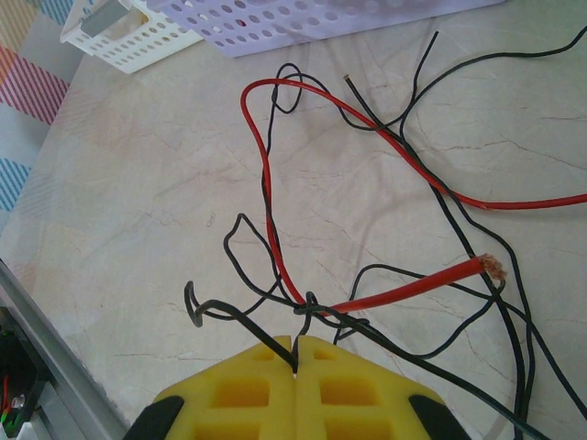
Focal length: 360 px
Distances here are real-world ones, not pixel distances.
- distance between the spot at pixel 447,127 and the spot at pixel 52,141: 62.7 cm.
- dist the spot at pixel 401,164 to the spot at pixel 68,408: 35.0 cm.
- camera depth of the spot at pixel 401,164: 20.0 cm.
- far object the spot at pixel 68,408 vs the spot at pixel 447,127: The spot at pixel 68,408.
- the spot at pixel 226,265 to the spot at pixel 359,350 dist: 11.5 cm.
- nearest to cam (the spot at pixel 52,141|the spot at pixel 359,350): The spot at pixel 359,350.
